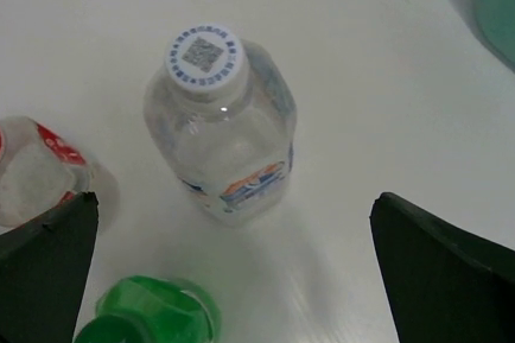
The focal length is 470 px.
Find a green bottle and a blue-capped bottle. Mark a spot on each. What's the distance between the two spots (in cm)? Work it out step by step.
Green bottle: pixel (151, 341), depth ≈ 18.1 cm
Blue-capped bottle: pixel (218, 102), depth ≈ 17.4 cm
Gap in the image plane ≈ 9.6 cm
Depth gap = 18.1 − 17.4 = 0.7 cm
Distance = √(gap in the image plane² + depth gap²) = √(9.6² + 0.7²) = 9.6 cm
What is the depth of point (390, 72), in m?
0.373
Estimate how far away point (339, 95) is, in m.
0.369
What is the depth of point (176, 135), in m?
0.197
